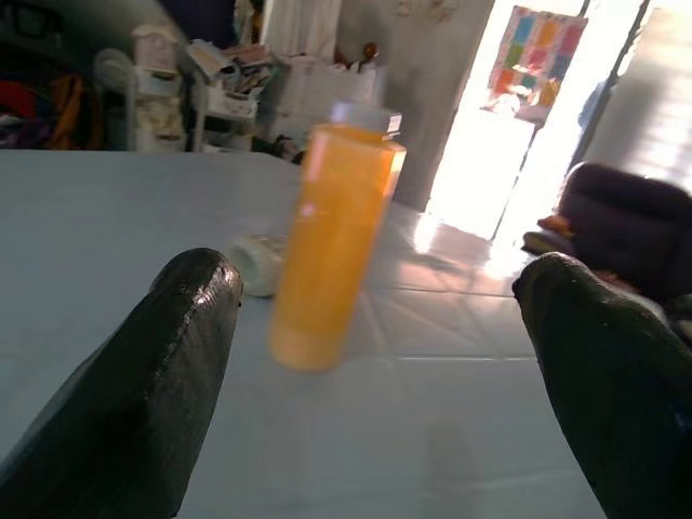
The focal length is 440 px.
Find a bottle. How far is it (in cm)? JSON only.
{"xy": [351, 164], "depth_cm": 23.9}
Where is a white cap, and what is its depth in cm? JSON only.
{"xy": [373, 121], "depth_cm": 24.2}
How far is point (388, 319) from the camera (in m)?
0.385
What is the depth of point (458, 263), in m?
0.596
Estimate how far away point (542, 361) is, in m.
0.092
